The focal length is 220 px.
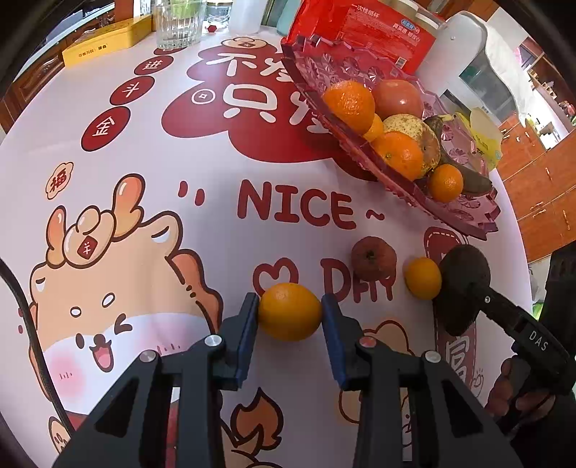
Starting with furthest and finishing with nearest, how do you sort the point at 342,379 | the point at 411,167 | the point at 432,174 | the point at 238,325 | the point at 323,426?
the point at 432,174 → the point at 411,167 → the point at 323,426 → the point at 238,325 → the point at 342,379

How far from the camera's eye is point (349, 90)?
0.12 m

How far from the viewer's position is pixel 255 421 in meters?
0.11

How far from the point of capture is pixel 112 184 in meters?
0.13

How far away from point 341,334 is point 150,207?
0.462 feet

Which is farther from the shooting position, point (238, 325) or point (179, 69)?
point (179, 69)

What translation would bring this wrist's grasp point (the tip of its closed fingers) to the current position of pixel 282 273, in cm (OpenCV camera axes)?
(-0.2, -1.6, 1.2)

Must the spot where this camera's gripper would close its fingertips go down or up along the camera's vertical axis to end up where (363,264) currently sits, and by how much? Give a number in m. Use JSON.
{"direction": "up", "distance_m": 0.022}

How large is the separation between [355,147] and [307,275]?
87 millimetres

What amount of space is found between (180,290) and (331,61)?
0.28 meters

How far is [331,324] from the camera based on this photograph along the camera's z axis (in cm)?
9.2

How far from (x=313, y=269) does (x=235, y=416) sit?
112 mm

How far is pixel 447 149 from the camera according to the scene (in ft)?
0.72

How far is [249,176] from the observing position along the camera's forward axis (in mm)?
160

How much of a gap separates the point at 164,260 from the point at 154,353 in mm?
71

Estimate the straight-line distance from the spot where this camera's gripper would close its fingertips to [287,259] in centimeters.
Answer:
3.0

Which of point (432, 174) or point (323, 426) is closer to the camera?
point (323, 426)

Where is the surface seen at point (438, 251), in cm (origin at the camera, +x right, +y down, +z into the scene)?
(16.1, 0.8, 19.5)

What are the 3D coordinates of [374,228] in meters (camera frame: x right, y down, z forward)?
(0.074, -0.013, 0.177)

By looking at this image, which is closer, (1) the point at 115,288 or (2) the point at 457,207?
(1) the point at 115,288

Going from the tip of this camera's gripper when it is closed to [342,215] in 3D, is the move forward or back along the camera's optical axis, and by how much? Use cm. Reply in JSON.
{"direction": "forward", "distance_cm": 4.1}

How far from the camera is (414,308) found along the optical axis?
0.16m

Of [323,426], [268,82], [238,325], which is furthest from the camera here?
[268,82]

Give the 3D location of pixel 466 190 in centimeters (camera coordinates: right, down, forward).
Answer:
(18.9, -5.7, 17.0)

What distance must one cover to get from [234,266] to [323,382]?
0.321 feet

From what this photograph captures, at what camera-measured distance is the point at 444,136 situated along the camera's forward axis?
222 mm

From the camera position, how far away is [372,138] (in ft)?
0.53
